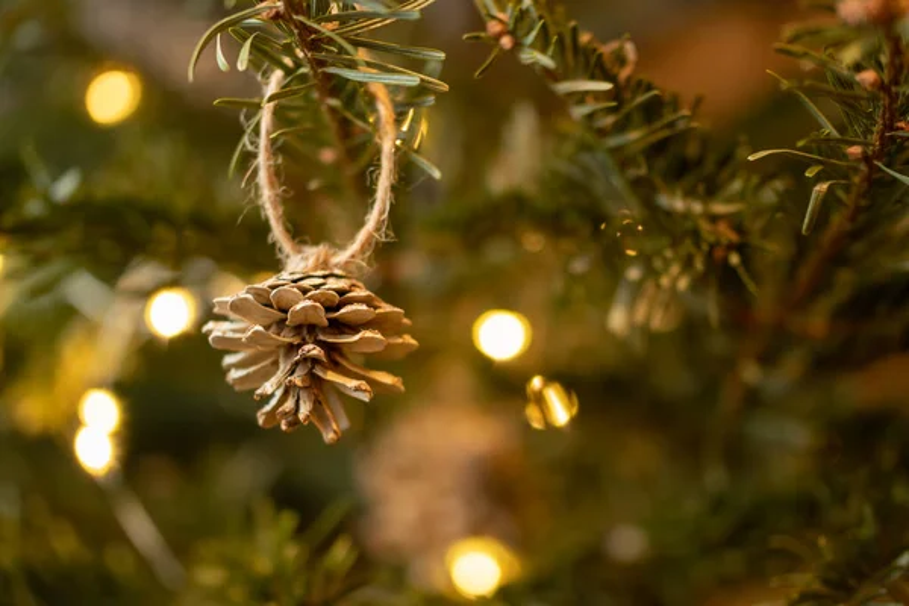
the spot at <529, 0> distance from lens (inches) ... 10
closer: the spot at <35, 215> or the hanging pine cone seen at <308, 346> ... hanging pine cone seen at <308, 346>
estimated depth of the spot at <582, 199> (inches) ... 12
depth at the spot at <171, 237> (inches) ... 13
